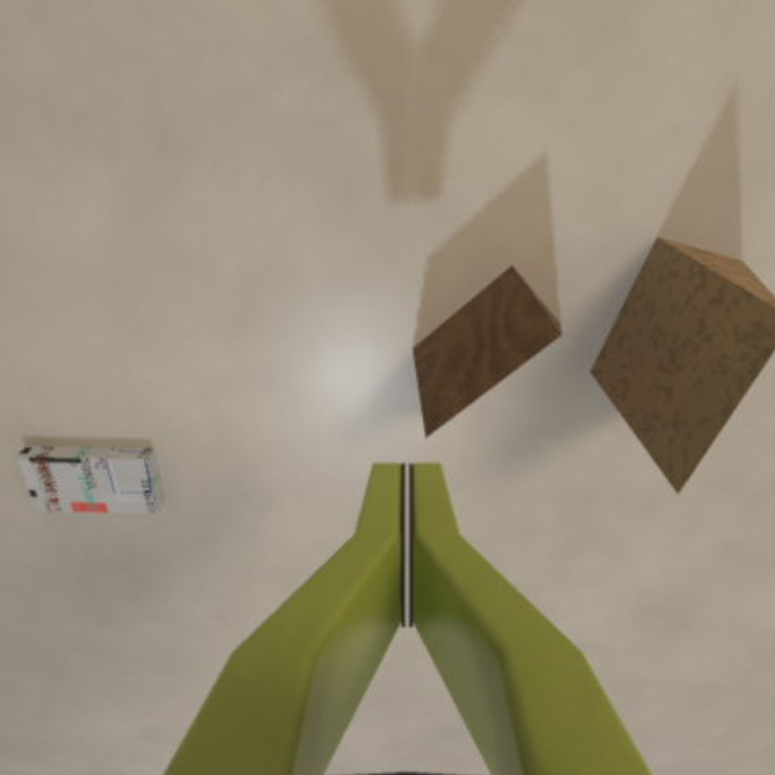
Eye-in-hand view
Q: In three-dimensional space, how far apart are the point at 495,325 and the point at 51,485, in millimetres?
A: 203
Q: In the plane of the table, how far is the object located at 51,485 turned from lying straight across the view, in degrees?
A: 3
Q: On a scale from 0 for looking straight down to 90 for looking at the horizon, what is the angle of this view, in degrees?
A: 30
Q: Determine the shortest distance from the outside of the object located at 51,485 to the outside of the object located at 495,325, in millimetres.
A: 124
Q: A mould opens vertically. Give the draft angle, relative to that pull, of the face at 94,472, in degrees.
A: 90
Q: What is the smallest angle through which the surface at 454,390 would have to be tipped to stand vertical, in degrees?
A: 0
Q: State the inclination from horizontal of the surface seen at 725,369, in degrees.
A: 90
